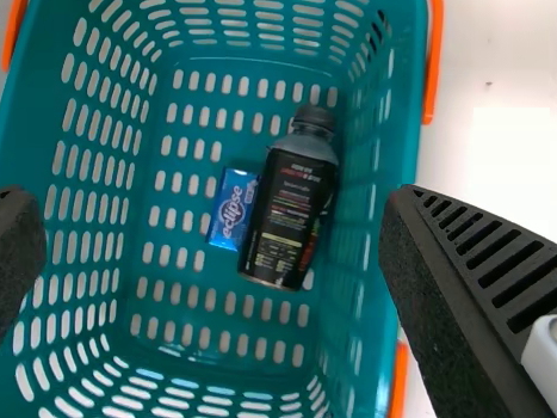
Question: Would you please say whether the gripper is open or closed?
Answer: Open

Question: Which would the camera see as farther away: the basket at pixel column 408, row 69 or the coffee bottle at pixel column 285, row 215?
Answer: the coffee bottle

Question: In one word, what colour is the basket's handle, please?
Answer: Orange

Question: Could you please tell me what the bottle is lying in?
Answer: A plastic basket with slotted holes

